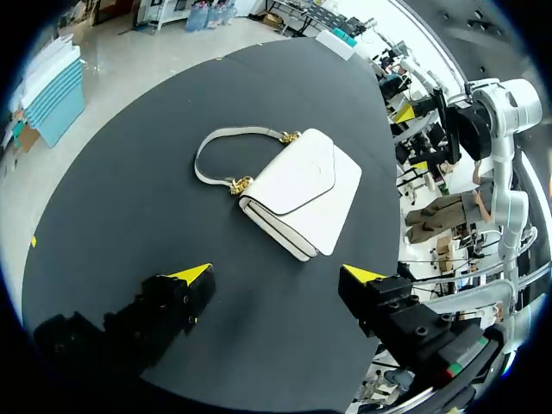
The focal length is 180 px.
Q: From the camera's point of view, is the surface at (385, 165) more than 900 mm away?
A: Nope.
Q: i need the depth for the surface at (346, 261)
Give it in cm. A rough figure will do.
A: Approximately 31 cm.
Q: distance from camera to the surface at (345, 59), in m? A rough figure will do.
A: Approximately 1.02 m.
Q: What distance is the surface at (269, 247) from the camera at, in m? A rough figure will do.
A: Approximately 0.26 m.
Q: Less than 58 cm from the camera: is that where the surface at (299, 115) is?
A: Yep.
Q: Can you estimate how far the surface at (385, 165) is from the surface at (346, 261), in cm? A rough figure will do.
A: Approximately 41 cm.
